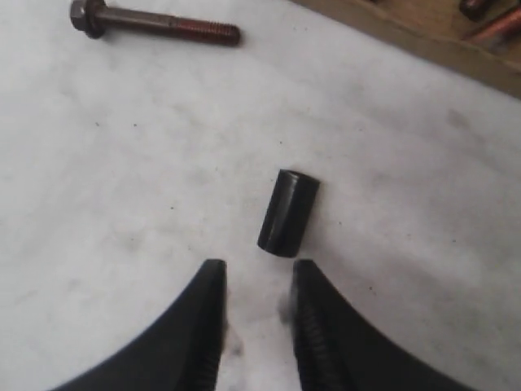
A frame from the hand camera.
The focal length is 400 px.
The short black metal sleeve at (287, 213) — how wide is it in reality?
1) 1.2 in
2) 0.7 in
2

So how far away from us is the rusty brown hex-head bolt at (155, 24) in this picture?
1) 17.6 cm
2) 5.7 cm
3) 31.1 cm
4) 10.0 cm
1

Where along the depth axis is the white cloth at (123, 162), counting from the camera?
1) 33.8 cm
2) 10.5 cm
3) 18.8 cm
3

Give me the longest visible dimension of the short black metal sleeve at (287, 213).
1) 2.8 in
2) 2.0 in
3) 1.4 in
3

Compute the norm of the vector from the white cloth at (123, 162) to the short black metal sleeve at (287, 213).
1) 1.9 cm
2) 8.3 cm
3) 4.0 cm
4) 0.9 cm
2

